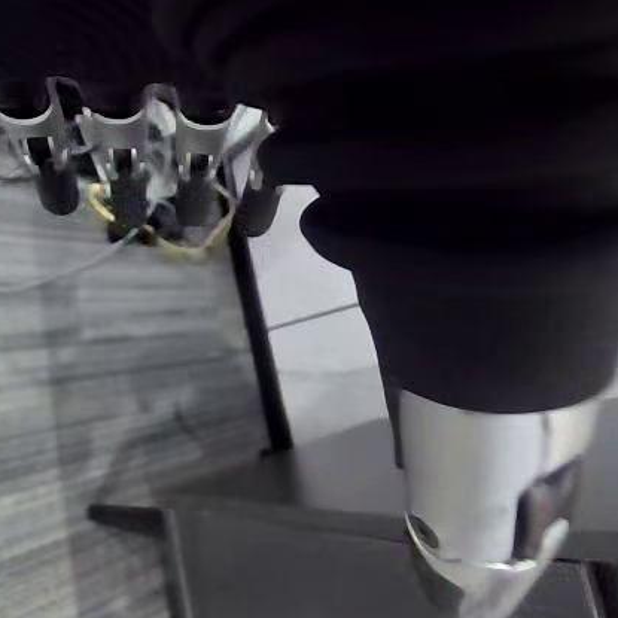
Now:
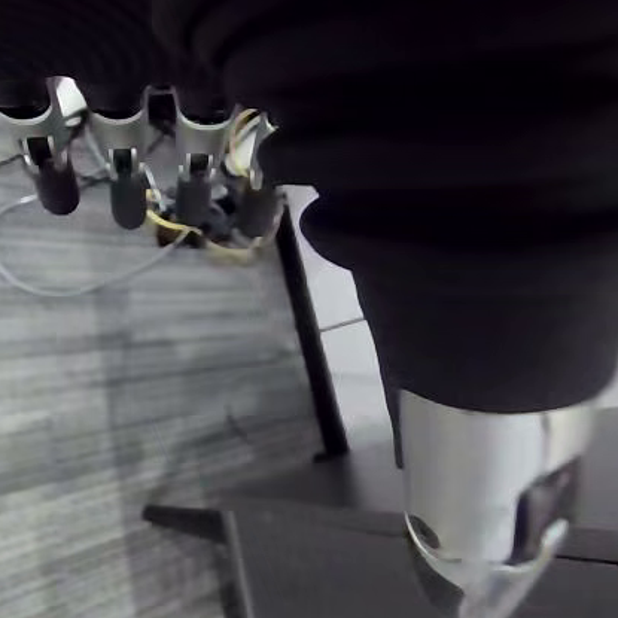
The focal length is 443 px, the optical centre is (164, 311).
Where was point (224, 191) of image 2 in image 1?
[174, 189]
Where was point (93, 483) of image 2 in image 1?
[35, 483]
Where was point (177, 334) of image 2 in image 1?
[126, 331]
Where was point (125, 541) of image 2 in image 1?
[68, 541]
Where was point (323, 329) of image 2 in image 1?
[272, 328]
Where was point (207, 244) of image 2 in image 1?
[159, 242]
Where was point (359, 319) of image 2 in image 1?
[308, 318]
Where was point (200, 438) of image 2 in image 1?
[147, 435]
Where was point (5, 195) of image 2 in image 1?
out of view
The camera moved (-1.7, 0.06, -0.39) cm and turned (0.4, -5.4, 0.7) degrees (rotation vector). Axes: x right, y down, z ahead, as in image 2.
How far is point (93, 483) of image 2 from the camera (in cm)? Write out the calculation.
Same point in image 1: (35, 483)
Lens distortion: small
Without the rotation = (35, 483) rotated by (-0.4, 5.4, -0.7) degrees = (81, 484)
Parallax in x = 81 − 93 = -12 px
Pixels from centre = 81 − 164 = -83 px
Depth = (focal length × move right − pixels from centre × move ahead) ÷ parallax = (443 × (-1.7) − (-83) × (-0.39)) ÷ (-12) = (-753.1 − 32.37) ÷ (-12) = -785.47 ÷ (-12) = 65.5 cm
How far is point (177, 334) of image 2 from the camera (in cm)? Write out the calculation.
Same point in image 1: (126, 331)
Lens distortion: small
Without the rotation = (126, 331) rotated by (-0.4, 5.4, -0.7) degrees = (168, 334)
Parallax in x = 168 − 177 = -9 px, too small to triangulate
Depth by eye ≈ 79.8 cm
